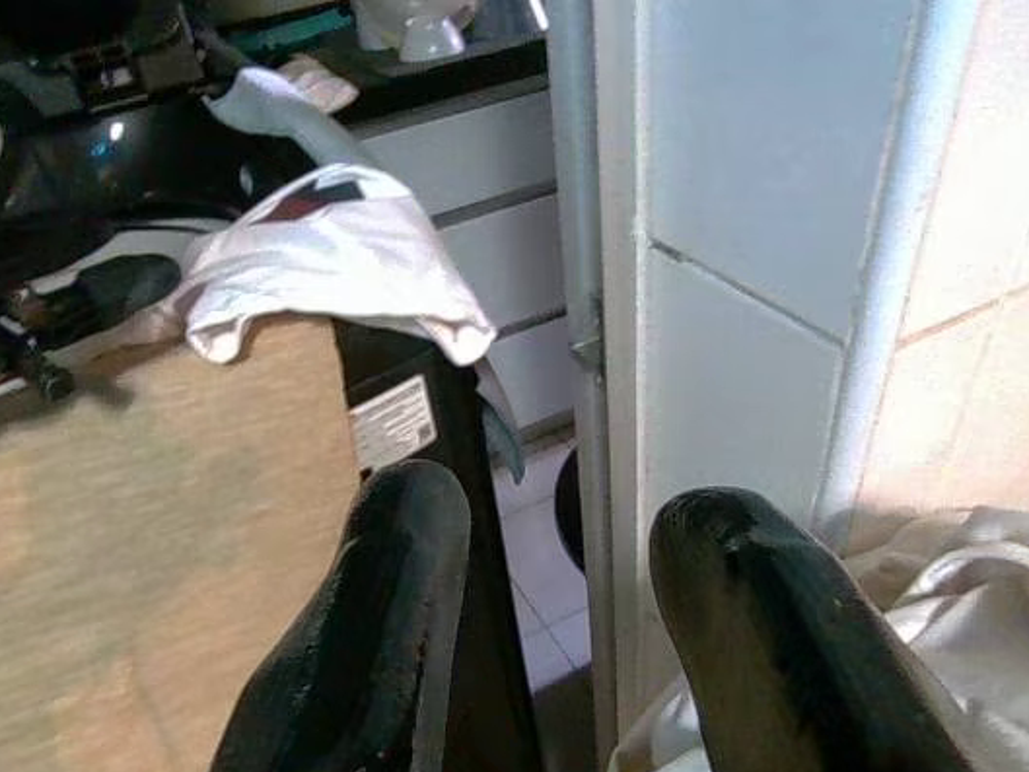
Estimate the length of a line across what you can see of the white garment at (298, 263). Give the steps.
Real size ~ 13.3 cm
Endpoints: (184, 263), (452, 265)
Size in the image = sqrt((452 - 184)**2 + (265 - 263)**2) = 268 px
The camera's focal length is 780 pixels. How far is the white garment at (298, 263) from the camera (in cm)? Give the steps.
Distance = focal length * real size / size in the image = 780 * 13.3 / 268 = 38.7 cm
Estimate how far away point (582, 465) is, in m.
0.455
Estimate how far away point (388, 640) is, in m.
0.065
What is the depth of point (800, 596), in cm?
7.0
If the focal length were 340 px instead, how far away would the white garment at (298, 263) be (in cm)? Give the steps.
Distance = focal length * real size / size in the image = 340 * 13.3 / 268 = 16.9 cm
